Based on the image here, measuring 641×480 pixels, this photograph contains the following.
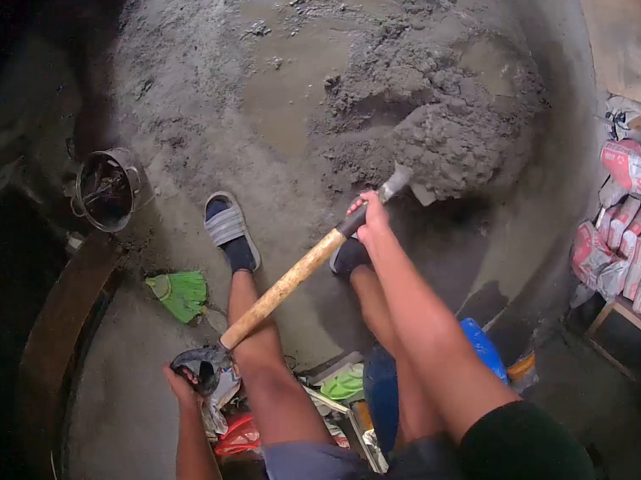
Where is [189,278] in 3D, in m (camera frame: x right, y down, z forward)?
(-0.473, 0.133, 0.834)

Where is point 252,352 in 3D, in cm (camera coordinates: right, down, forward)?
(-13.9, 21.6, 46.1)

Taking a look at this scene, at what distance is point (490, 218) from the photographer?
0.85 metres

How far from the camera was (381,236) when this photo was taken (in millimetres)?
481

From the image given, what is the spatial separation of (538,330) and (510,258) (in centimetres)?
109.1

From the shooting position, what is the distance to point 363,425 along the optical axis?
4.876 feet

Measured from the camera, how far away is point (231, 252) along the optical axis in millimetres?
753

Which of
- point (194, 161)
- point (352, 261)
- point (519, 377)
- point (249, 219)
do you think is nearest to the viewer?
point (194, 161)

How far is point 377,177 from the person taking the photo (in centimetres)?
72.8

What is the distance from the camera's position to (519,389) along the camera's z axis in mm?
1636

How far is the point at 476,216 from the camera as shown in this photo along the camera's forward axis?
844mm

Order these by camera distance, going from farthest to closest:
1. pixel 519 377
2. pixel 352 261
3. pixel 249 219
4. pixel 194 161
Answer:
1. pixel 519 377
2. pixel 352 261
3. pixel 249 219
4. pixel 194 161

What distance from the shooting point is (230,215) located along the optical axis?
716 mm

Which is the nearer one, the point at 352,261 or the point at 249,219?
the point at 249,219

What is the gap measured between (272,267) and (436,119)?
66.1cm

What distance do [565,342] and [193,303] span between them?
2.87 meters

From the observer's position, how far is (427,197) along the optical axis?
613mm

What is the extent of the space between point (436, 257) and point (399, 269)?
0.61 metres

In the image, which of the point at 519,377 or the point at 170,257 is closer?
the point at 170,257

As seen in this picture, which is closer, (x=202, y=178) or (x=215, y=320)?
(x=202, y=178)

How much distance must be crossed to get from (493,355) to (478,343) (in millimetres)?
138

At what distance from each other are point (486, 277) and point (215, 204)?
1.22 m

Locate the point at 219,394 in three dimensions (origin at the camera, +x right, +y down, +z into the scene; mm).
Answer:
(-479, 673, 947)
